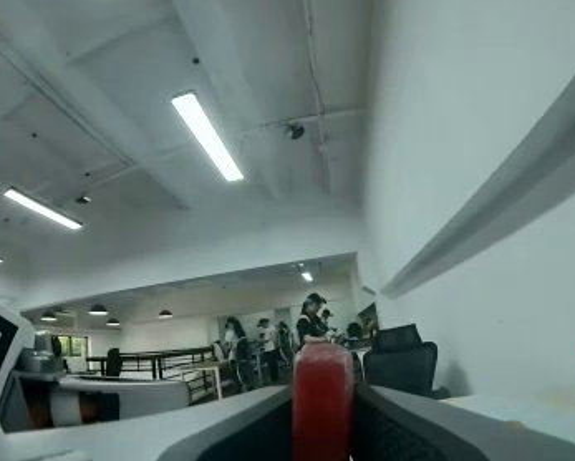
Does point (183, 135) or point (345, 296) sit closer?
point (183, 135)

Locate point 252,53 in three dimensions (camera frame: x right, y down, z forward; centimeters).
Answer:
(-33.9, -152.3, 201.3)

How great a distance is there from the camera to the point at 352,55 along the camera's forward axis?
6.135 feet

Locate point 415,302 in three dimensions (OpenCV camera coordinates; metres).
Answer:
(1.172, 0.652, 2.044)

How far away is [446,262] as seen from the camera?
135.4 cm

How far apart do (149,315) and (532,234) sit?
266.16 inches

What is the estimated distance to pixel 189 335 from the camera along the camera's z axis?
17.057ft

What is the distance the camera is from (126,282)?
13.967 feet

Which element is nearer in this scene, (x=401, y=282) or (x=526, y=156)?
(x=526, y=156)

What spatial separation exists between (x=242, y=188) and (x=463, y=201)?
356.5cm

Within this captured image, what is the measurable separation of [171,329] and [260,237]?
3393mm

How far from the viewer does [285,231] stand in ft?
12.71

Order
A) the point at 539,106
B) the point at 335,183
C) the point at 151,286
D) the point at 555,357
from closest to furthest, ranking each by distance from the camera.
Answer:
the point at 539,106
the point at 555,357
the point at 335,183
the point at 151,286

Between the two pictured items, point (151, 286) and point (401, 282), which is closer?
point (401, 282)

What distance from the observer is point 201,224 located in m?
4.25

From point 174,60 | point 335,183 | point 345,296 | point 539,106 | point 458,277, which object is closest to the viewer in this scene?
point 539,106

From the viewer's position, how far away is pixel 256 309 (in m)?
5.18

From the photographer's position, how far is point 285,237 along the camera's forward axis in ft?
12.58

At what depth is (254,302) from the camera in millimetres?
5241

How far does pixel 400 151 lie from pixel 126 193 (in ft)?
14.15

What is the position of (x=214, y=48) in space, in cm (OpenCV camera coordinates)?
(-65.1, -153.4, 194.2)

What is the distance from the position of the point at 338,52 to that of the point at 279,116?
38.73 inches

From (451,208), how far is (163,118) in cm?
299.0
